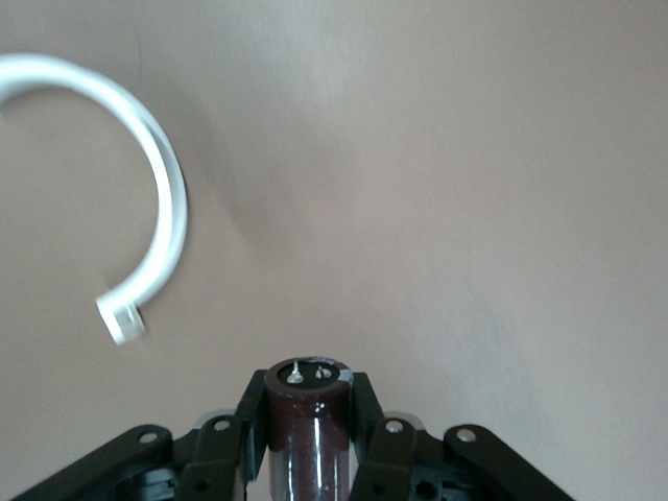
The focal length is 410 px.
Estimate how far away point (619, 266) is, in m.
0.27
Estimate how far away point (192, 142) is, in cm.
26.1
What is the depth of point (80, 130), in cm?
26.4
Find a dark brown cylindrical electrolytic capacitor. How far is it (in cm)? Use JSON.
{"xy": [307, 388], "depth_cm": 13.4}
